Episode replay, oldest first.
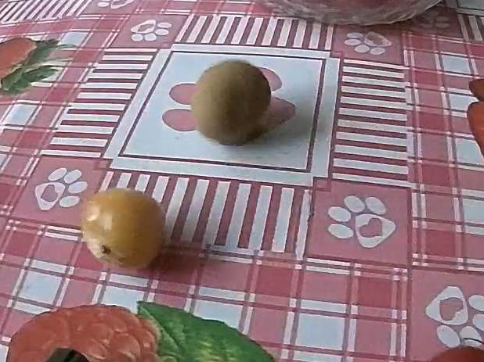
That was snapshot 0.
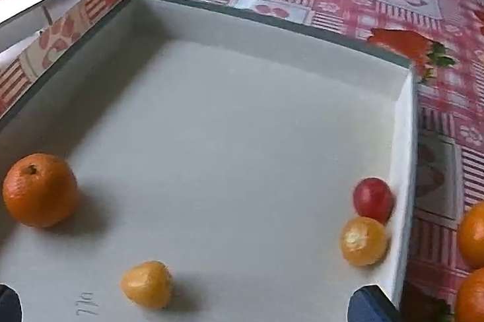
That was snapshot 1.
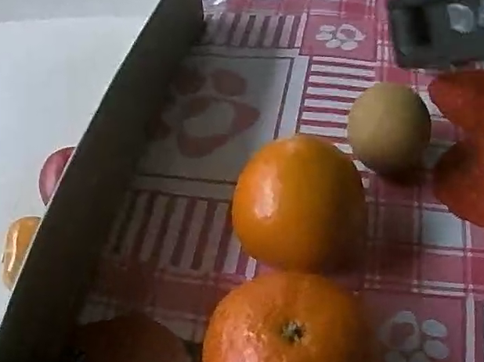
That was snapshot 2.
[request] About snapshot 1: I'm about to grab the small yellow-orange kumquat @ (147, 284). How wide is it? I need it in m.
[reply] roughly 0.021 meters
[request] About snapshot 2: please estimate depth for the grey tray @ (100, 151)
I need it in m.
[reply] roughly 0.129 meters
